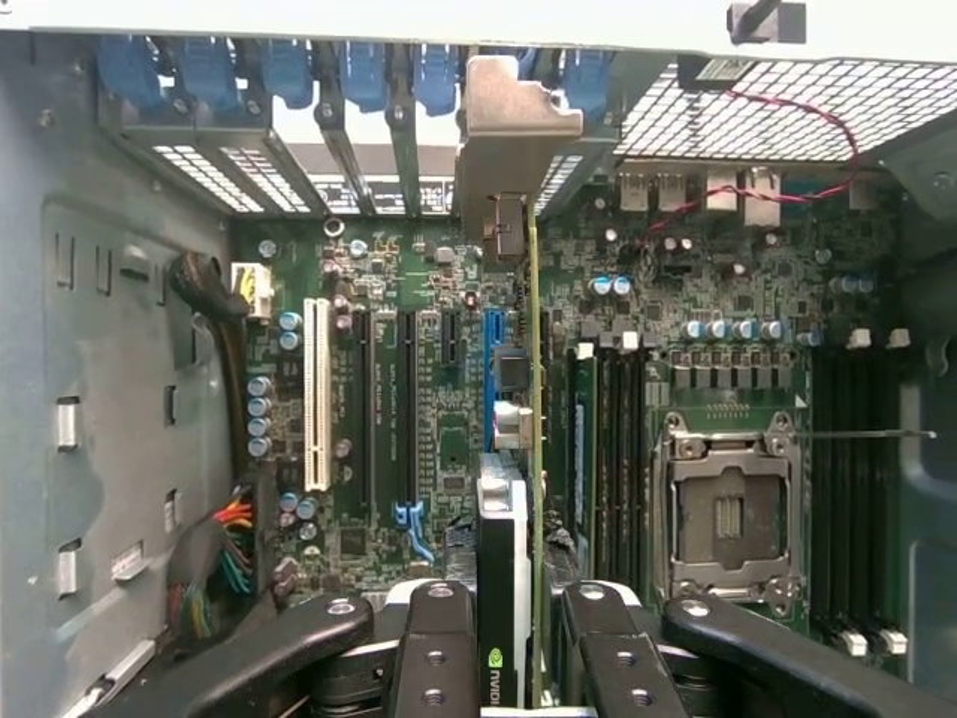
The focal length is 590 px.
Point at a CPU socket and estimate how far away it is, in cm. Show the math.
Location: (728, 516)
Endpoints: (666, 515), (800, 513)
Apparent size = √((800 − 666)² + (515 − 513)²) = 134 px
Physical size ≈ 6.9 cm
Depth = focal length × physical size / apparent size = 590 × 6.9 / 134 = 30.4 cm
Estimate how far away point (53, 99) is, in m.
0.147
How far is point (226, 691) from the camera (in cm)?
7.6
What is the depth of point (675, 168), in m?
0.260
